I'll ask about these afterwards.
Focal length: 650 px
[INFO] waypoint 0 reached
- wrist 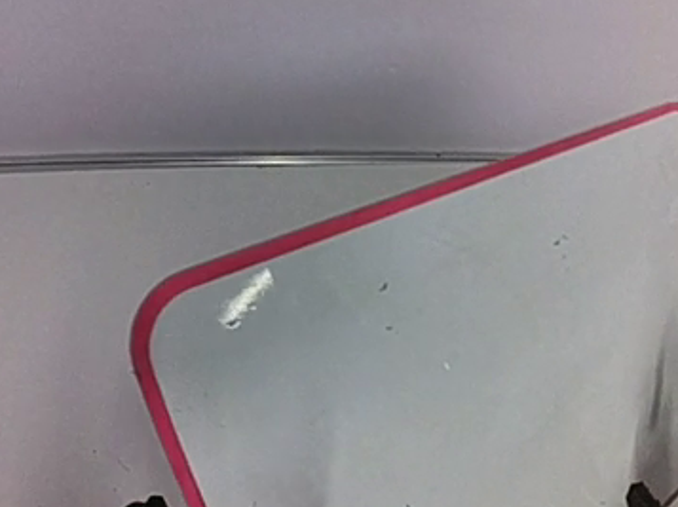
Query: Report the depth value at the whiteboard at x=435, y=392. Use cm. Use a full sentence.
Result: From the lens, the whiteboard at x=435, y=392 is about 26.2 cm away.
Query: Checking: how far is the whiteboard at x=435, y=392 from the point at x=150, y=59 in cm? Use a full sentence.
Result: As the crow flies, the whiteboard at x=435, y=392 to the point at x=150, y=59 is 45.8 cm.
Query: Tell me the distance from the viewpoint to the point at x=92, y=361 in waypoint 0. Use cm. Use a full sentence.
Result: The scene depth at the point at x=92, y=361 in waypoint 0 is 46.3 cm.
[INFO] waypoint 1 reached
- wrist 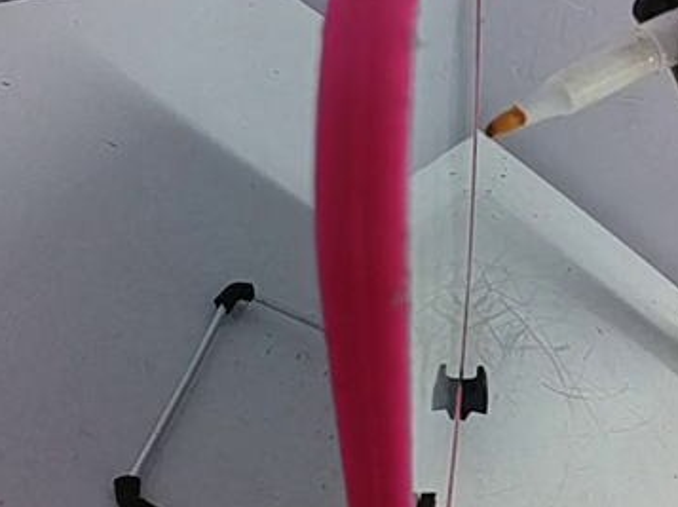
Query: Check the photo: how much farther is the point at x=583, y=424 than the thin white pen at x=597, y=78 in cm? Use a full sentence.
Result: Seen from the camera, the point at x=583, y=424 lies further off than the thin white pen at x=597, y=78 by about 34.5 cm.
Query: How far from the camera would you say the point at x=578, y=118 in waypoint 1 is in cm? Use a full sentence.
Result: The point at x=578, y=118 in waypoint 1 lies at roughly 73.8 cm from the camera.
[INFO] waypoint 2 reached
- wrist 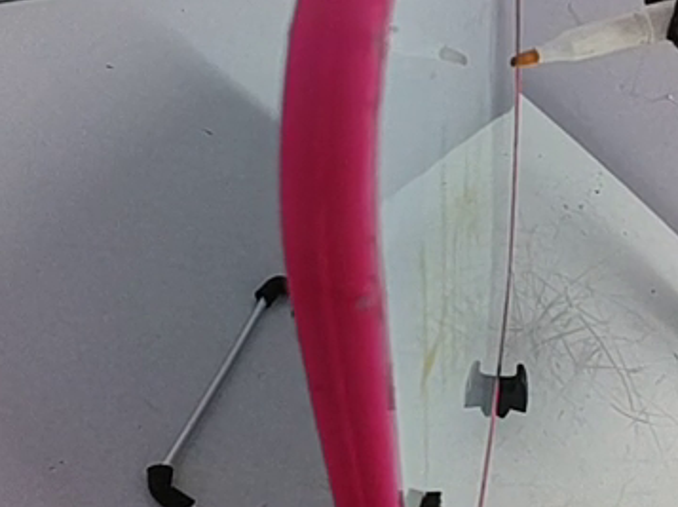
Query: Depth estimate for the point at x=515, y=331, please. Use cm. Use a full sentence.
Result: The camera's distance to the point at x=515, y=331 comes out to 45.3 cm.
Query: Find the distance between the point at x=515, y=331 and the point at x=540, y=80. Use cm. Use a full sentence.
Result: The point at x=515, y=331 and the point at x=540, y=80 sit about 43.5 cm from each other.
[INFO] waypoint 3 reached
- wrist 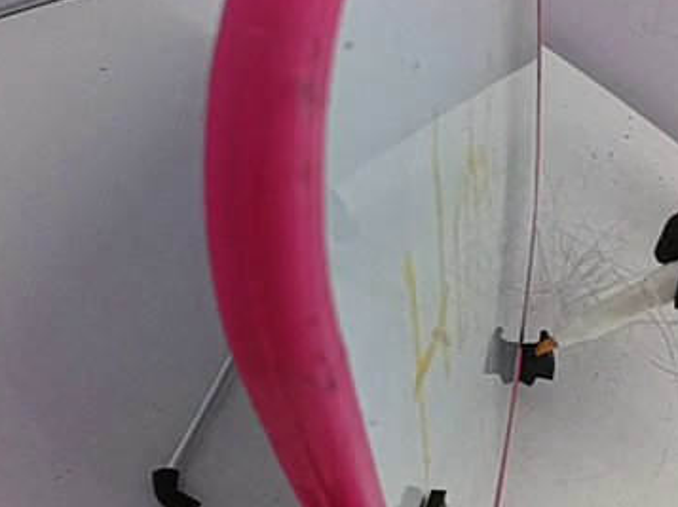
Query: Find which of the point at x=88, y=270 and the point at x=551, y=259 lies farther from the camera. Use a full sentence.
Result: Given the point at x=88, y=270 and the point at x=551, y=259, the farther one from the lens is the point at x=551, y=259.
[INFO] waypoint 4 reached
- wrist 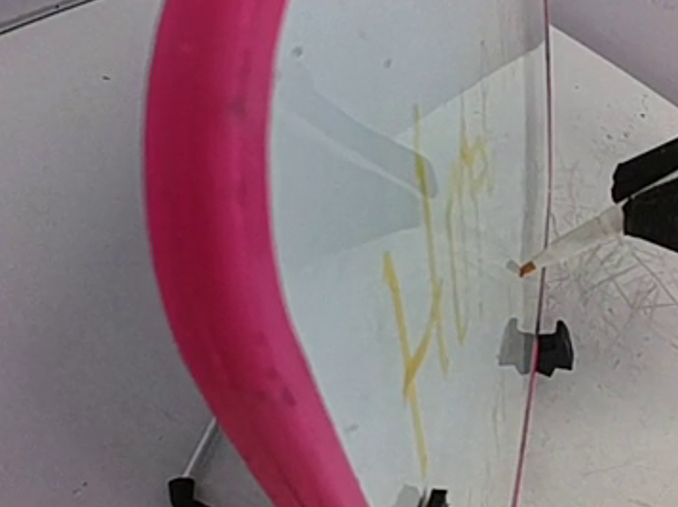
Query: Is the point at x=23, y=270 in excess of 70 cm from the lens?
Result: nope
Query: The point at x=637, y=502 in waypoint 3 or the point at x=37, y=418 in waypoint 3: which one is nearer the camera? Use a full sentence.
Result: When the point at x=637, y=502 in waypoint 3 and the point at x=37, y=418 in waypoint 3 are compared by distance to the camera, the closer is the point at x=37, y=418 in waypoint 3.
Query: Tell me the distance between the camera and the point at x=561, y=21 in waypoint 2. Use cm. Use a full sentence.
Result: The scene depth at the point at x=561, y=21 in waypoint 2 is 72.6 cm.
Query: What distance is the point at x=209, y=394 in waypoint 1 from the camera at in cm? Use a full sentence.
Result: Looking through the camera, the point at x=209, y=394 in waypoint 1 is about 32.4 cm away.
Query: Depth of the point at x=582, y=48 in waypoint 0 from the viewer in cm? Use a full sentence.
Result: The camera sees the point at x=582, y=48 in waypoint 0 at a depth of 64.7 cm.
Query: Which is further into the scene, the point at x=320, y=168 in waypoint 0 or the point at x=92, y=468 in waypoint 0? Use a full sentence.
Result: Between the point at x=320, y=168 in waypoint 0 and the point at x=92, y=468 in waypoint 0, the one lying at greater depth is the point at x=320, y=168 in waypoint 0.
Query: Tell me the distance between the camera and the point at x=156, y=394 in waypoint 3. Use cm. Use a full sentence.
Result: In camera coordinates, the point at x=156, y=394 in waypoint 3 has a depth of 29.9 cm.
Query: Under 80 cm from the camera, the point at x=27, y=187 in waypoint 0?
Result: yep
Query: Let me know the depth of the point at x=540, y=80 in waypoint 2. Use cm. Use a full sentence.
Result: The estimated depth of the point at x=540, y=80 in waypoint 2 from the camera is 76.6 cm.
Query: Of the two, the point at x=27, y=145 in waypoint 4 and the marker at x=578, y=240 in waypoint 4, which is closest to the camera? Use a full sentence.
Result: Between the point at x=27, y=145 in waypoint 4 and the marker at x=578, y=240 in waypoint 4, the one that comes first in depth is the marker at x=578, y=240 in waypoint 4.
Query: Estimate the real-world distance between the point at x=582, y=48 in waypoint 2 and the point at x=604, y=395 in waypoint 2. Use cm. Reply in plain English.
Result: Straight-line distance, the point at x=582, y=48 in waypoint 2 to the point at x=604, y=395 in waypoint 2: 36.4 cm.
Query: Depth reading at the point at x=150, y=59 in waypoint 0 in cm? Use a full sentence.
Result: The photo places the point at x=150, y=59 in waypoint 0 at a depth of 58.4 cm.
